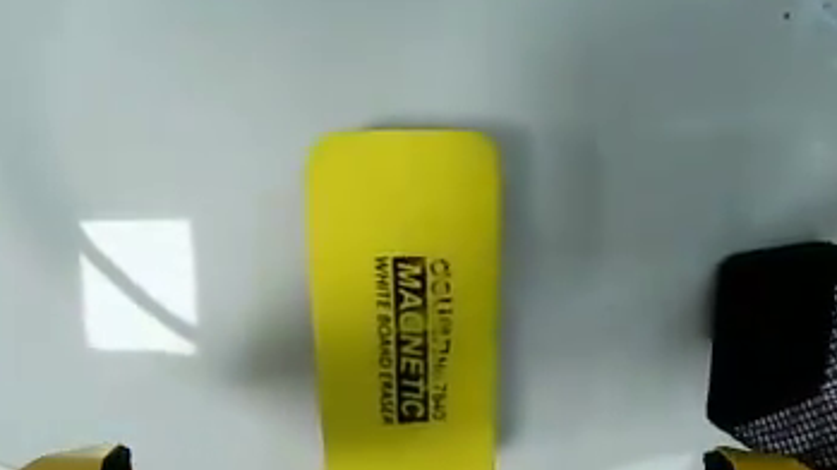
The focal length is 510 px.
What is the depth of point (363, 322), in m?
0.128
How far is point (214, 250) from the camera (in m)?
0.147
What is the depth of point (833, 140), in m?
0.169
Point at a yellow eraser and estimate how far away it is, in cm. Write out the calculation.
Location: (401, 197)
Endpoints: (315, 323), (497, 323)
Size in pixels = 497 - 315 = 182 px
Real size ≈ 4.7 cm
Depth = focal length · real size / size in pixels = 510 · 4.7 / 182 = 13.2 cm
